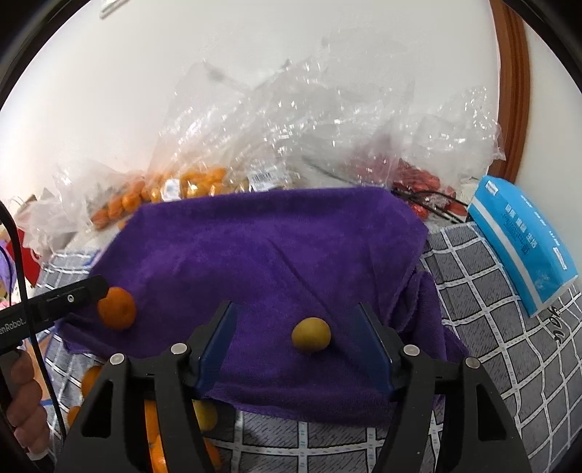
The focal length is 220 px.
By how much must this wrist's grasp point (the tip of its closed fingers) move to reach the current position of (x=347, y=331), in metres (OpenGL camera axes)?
(0.036, -0.023, -0.021)

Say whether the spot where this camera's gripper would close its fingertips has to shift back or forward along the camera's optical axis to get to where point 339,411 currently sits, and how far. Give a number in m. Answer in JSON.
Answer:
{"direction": "back", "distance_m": 0.037}

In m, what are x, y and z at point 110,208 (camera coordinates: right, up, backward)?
(-0.349, 0.074, -0.313)

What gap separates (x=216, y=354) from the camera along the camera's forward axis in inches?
3.06

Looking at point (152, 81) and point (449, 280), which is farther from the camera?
point (152, 81)

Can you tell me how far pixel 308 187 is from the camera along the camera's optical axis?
0.263 meters

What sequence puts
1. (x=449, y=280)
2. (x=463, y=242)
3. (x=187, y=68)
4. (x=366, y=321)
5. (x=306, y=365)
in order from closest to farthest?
1. (x=366, y=321)
2. (x=306, y=365)
3. (x=449, y=280)
4. (x=463, y=242)
5. (x=187, y=68)

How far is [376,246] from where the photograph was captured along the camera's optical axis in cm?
19.3

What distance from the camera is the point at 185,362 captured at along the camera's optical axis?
0.066 metres

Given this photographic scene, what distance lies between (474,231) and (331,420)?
9.16 inches

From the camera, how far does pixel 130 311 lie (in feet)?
0.505

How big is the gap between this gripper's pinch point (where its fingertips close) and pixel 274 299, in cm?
5.1

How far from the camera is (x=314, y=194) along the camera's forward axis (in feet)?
0.773

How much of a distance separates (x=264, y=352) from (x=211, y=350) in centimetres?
7.8

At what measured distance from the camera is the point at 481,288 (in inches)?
5.90

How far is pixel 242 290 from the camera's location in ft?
0.612

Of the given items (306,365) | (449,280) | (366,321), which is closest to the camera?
(366,321)

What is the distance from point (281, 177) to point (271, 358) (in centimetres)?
20.4

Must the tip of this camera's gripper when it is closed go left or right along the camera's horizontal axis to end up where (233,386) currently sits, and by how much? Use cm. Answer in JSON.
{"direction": "left", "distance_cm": 3.4}

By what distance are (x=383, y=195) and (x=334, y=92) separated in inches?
4.56

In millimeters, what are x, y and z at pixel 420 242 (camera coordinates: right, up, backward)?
(107, 4, -170)

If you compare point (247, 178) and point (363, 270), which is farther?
point (247, 178)

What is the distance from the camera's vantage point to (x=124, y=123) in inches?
12.35

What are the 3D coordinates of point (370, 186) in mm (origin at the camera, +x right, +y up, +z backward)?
(83, 68, -230)

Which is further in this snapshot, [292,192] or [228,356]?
[292,192]

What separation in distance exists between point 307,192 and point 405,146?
0.191 metres

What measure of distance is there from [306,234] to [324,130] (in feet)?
0.379
